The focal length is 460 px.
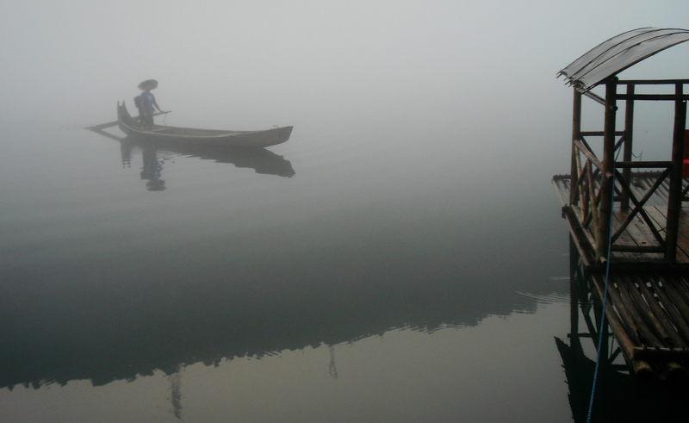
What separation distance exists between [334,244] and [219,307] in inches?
92.9

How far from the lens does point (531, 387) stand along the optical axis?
424 cm

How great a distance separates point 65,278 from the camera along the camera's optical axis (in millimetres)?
6766

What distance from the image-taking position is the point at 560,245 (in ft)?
23.1

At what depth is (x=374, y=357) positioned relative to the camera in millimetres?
4812

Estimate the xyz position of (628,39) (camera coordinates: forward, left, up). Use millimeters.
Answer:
(4852, -3017, 1831)

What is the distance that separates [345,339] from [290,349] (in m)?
0.63

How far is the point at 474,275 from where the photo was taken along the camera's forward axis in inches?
249

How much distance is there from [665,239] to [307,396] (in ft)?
12.3

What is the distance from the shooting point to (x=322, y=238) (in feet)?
25.8

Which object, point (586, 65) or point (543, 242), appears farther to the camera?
point (543, 242)

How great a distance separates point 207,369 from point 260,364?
0.55 metres

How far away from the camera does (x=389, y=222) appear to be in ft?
27.6

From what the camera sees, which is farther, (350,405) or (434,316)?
(434,316)

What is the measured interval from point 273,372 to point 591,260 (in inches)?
135

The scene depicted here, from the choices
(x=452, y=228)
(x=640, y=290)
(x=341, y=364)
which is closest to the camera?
(x=640, y=290)

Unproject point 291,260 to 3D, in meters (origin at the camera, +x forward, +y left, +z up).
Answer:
(7.05, 0.82, -0.76)

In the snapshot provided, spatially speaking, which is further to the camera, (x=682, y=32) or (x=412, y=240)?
(x=412, y=240)

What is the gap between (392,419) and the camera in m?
4.00

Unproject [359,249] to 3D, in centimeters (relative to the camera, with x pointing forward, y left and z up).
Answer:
(735, -24, -61)

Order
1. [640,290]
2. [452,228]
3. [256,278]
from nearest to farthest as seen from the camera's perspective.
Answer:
1. [640,290]
2. [256,278]
3. [452,228]

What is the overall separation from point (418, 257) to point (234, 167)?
25.5ft

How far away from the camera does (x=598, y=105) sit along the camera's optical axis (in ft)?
66.4
